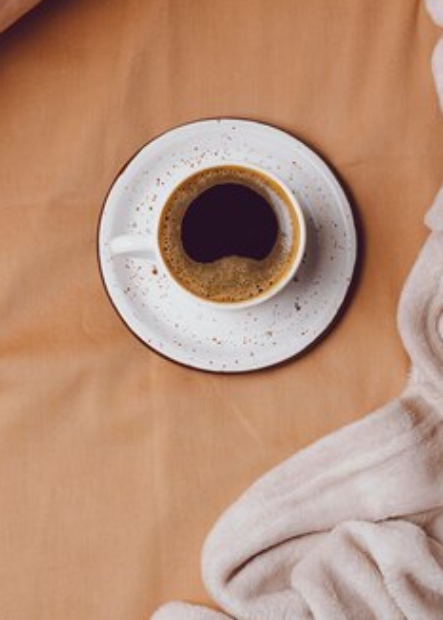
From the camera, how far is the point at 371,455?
0.84 m

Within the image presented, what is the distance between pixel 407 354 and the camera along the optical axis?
86cm

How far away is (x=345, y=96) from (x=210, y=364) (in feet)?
0.73

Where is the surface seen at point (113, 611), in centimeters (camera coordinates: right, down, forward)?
(-7, 21, 84)

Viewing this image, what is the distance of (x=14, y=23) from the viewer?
2.85 ft

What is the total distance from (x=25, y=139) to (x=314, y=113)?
0.70 feet

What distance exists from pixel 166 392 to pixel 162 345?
36 mm

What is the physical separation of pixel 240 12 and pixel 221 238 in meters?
0.20

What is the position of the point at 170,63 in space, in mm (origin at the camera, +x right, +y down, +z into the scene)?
(-38, -182, 871)

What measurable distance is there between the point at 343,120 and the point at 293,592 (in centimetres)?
34

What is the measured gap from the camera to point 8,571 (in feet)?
2.75

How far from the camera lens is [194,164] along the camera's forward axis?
33.6 inches

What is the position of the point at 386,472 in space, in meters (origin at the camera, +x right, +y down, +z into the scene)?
(0.12, 0.11, 0.84)

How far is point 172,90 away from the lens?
2.86ft

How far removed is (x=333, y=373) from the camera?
86 centimetres

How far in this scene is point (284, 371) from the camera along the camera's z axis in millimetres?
858

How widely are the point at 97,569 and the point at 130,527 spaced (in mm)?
36

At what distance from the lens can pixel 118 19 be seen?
2.87 ft
